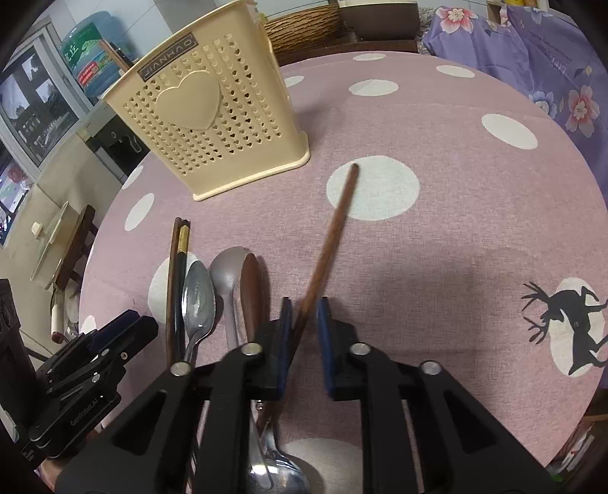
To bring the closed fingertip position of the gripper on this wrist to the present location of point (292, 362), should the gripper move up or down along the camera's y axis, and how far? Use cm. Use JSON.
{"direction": "down", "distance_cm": 2.9}

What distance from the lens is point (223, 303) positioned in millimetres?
152

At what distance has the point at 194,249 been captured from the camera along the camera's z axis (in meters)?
0.19

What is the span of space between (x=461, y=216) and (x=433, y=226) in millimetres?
23

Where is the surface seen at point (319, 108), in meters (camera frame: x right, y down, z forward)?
(0.019, -0.175, 0.263)

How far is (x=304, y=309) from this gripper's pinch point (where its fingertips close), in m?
0.002

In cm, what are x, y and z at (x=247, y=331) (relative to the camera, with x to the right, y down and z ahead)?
(-3.2, 4.9, 12.5)

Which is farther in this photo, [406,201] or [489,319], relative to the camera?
[406,201]

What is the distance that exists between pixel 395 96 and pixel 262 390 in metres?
0.32

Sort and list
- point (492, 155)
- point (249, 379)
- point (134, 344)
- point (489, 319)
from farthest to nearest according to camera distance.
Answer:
1. point (492, 155)
2. point (134, 344)
3. point (489, 319)
4. point (249, 379)

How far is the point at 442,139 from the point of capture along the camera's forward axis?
0.566 feet

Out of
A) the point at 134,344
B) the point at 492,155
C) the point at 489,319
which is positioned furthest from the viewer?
the point at 492,155

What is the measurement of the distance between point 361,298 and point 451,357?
2.45 inches

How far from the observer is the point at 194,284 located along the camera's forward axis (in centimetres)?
14.8

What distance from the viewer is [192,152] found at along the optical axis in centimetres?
18.3

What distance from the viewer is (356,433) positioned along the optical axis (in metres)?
0.09

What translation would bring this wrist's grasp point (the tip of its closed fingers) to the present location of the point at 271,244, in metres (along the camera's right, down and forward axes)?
(-0.025, -0.037, 0.039)

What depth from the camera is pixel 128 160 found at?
798 millimetres

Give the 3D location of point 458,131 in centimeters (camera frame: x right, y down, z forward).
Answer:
(15.1, -11.2, 17.3)

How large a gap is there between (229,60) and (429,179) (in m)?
0.17

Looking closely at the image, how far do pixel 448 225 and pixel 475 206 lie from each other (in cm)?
2.9

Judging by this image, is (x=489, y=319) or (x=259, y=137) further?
(x=259, y=137)

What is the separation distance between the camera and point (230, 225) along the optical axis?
19.4cm

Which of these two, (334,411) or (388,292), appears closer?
(334,411)

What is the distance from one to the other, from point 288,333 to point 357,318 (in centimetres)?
4.4

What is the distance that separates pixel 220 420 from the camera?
0.150ft

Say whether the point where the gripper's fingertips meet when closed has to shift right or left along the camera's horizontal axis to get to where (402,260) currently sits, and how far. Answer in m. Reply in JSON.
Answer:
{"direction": "right", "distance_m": 0.057}
